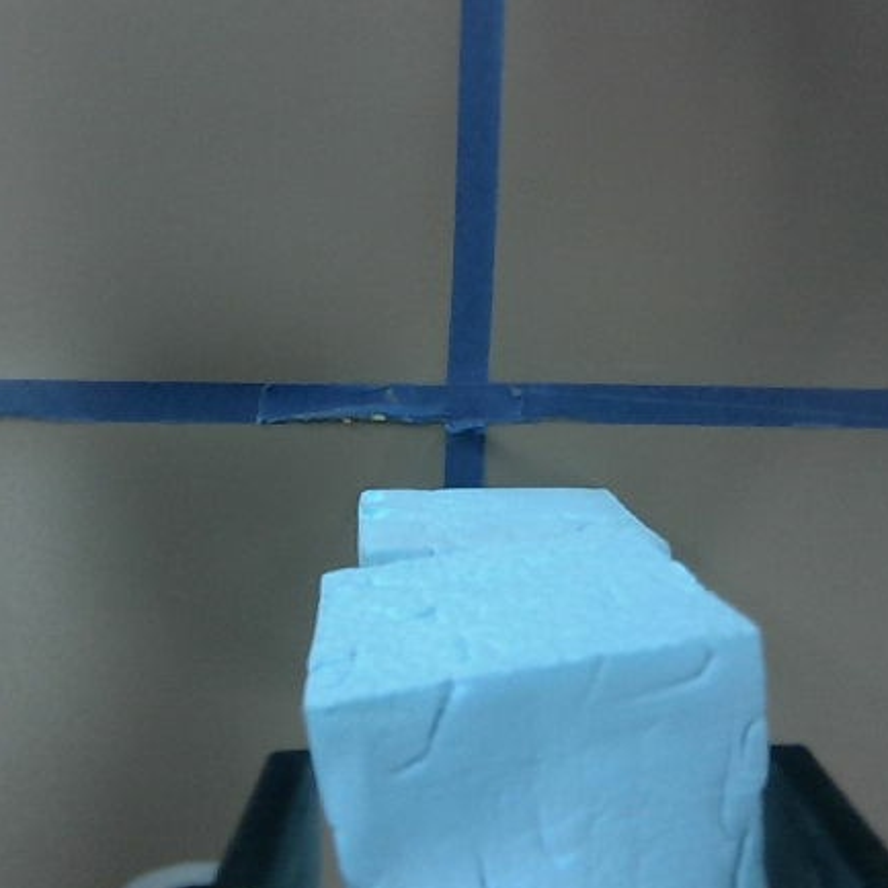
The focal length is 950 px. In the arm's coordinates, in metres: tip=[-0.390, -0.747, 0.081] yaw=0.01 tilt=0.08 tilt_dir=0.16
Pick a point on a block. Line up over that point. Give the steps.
Block: at (534, 714)
Going straight down, the gripper lands at: (534, 787)
Error right in the image ≈ -0.004 m
Error up in the image ≈ 0.024 m
Image right, in the arm's axes = (cos(yaw), sin(yaw)) = (cos(0.01), sin(0.01)) = (1.000, 0.010)
Image up, in the arm's axes = (-sin(yaw), cos(yaw)) = (-0.010, 1.000)
Move = error right · image right + error up · image up = -0.004 · (1.000, 0.010) + 0.024 · (-0.010, 1.000) = (-0.004, 0.024) m
Goal = tip + move = (-0.390, -0.747) + (-0.004, 0.024) = (-0.394, -0.723) m
Length of the move = √((-0.004)² + 0.024²) = 0.024 m
Lined up to begin with (within 0.02 m)? 0.024 ≥ 0.02, so no
